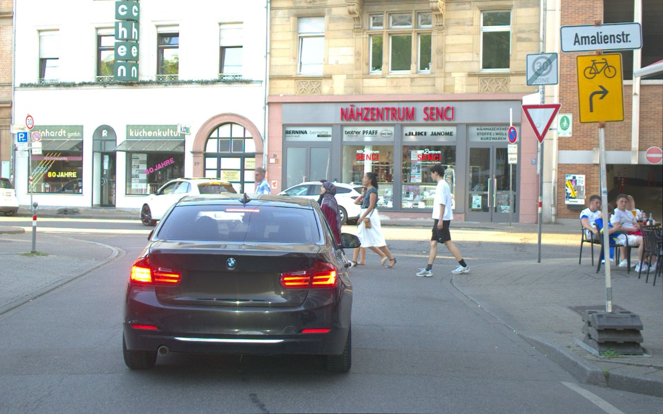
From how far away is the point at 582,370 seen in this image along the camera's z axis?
10.1 meters

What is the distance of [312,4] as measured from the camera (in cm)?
4532

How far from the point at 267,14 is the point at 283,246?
38104 millimetres

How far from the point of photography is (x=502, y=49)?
48468 millimetres

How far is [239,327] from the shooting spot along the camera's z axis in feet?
27.9

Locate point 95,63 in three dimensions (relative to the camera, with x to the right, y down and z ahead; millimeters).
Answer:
(-9644, -5706, 48872)

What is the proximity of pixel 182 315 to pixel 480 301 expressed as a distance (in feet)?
26.8

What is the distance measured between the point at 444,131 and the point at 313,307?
3541 centimetres

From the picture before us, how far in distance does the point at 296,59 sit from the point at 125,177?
9.27 meters

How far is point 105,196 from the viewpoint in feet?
160

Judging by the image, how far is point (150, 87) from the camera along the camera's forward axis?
1887 inches

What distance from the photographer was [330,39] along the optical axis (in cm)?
4997

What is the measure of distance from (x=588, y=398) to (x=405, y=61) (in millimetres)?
41720

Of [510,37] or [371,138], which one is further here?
[510,37]

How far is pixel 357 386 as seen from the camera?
894 cm

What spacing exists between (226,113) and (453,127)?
9.29 m

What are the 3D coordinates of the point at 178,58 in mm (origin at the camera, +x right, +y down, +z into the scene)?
(-6149, -5847, 48114)

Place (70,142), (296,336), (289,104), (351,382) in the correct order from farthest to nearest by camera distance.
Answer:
1. (70,142)
2. (289,104)
3. (351,382)
4. (296,336)

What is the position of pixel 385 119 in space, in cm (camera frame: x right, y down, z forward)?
(211, -308, 4418)

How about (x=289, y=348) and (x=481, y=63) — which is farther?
(x=481, y=63)

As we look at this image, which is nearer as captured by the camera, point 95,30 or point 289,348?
point 289,348

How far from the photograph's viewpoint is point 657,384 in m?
9.33

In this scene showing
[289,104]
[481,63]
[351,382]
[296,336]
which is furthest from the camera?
[289,104]
